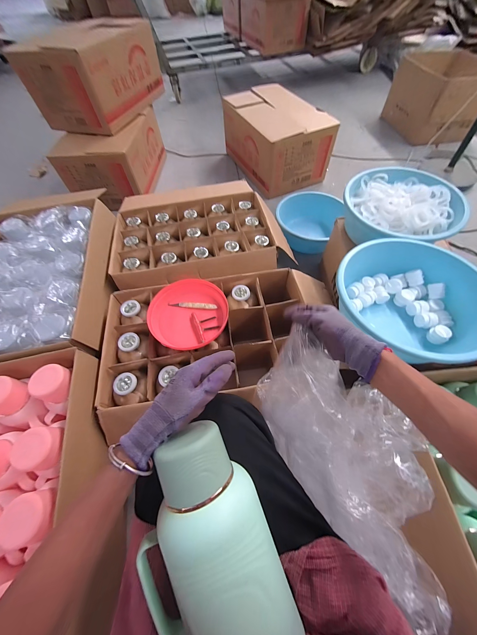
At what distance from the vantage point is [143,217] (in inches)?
38.52

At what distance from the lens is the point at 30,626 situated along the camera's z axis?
0.197 m

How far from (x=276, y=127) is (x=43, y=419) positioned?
1.496 metres

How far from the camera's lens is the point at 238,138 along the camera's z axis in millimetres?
1382

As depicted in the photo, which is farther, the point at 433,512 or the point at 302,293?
the point at 302,293

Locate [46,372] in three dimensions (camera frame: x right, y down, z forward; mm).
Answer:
(-482, 139, 580)

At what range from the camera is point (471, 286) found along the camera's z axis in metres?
0.587

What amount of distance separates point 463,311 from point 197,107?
2.632 meters

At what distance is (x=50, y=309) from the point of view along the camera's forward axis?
689mm

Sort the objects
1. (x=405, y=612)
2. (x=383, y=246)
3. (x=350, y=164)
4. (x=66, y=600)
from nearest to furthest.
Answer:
1. (x=66, y=600)
2. (x=405, y=612)
3. (x=383, y=246)
4. (x=350, y=164)

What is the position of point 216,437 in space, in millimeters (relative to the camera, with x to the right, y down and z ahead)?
(-28, 151, 292)

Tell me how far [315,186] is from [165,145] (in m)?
1.114

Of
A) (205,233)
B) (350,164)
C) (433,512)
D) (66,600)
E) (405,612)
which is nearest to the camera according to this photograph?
(66,600)

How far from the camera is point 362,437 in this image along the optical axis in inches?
19.03

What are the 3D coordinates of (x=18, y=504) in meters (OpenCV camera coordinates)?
(-0.424, 0.361, 0.446)

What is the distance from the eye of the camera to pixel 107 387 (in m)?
0.623

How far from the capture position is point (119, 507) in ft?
0.834

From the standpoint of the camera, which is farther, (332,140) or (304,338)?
(332,140)

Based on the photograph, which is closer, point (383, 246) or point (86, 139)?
point (383, 246)

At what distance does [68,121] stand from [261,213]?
1131mm

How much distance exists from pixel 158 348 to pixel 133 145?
1.176 metres

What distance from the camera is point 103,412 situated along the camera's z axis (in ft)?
1.891

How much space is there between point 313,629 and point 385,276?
29.16 inches
